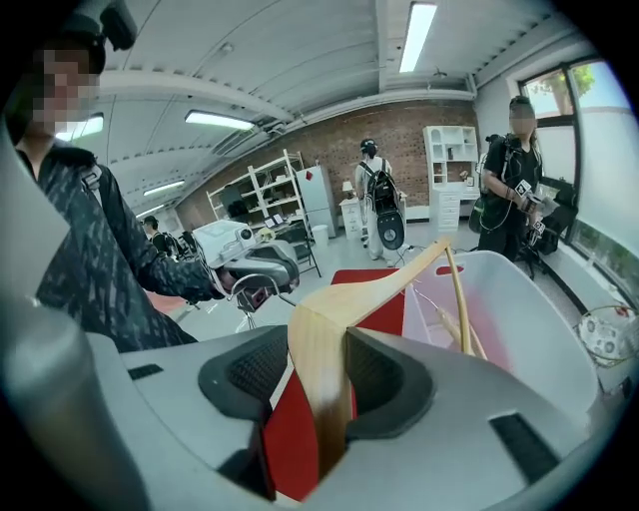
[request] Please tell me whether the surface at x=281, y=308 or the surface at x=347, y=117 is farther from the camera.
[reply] surface at x=347, y=117
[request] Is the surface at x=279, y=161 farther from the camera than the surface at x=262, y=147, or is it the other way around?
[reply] surface at x=262, y=147
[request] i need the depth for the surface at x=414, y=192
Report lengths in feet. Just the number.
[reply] 10
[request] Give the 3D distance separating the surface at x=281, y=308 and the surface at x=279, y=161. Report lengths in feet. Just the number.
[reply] 11
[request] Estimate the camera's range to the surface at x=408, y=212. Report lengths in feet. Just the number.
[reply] 11
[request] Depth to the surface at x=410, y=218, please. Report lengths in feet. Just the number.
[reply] 11
